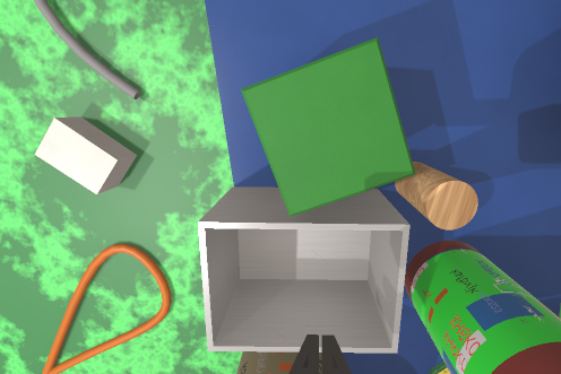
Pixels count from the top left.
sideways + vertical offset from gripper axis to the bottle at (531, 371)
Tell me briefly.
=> It needs 7.9 centimetres to the right and 1.1 centimetres down.
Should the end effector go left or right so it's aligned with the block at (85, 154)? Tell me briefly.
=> Left, I think.
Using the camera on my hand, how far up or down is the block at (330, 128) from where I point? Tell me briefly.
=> The block at (330, 128) is 7.8 centimetres up.
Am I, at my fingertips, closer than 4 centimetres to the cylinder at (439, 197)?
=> no
